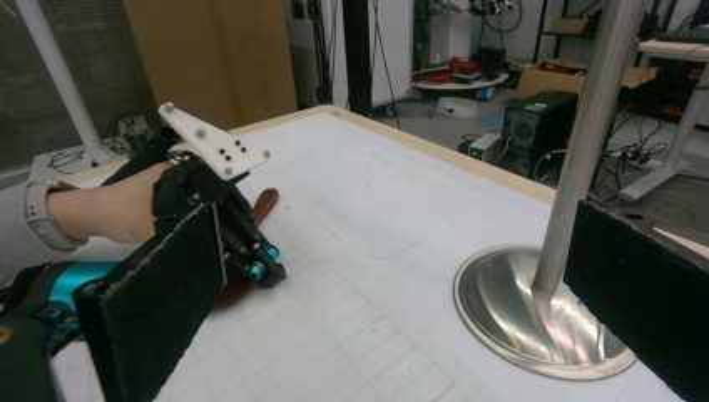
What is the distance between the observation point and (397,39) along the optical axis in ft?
8.31

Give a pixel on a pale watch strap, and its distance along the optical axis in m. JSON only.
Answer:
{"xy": [39, 216], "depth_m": 0.314}

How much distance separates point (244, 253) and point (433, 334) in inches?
7.03

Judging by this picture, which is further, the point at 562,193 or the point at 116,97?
the point at 116,97

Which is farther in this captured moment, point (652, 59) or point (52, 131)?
point (52, 131)

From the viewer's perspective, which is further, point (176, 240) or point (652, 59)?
point (652, 59)

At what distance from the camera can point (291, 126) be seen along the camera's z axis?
740 mm

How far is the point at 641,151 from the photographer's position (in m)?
1.79

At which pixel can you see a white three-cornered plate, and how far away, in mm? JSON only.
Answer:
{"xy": [213, 143], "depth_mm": 280}

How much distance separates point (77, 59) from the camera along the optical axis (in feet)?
7.51

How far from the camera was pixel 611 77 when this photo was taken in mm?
207

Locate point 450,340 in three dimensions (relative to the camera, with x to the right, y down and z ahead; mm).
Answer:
(75, 109, 283)

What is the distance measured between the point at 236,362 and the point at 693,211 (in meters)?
1.83

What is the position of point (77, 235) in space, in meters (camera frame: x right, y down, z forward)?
(-0.254, 0.032, 0.332)

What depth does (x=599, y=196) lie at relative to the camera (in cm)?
155.2

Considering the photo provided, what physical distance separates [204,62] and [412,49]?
146.7 centimetres

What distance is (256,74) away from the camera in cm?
199.0

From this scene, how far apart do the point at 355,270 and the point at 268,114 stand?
6.266 ft

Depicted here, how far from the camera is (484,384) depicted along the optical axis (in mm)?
251
